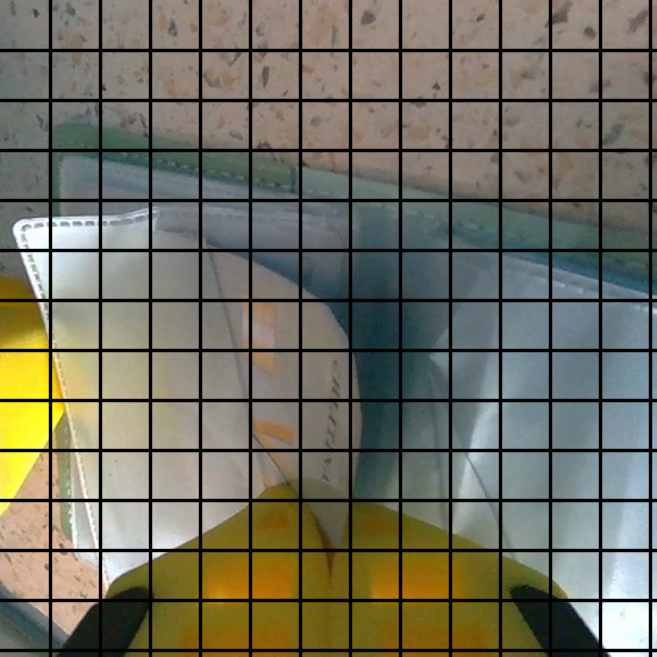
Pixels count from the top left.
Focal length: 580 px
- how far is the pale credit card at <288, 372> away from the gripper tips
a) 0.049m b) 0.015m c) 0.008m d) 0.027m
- d
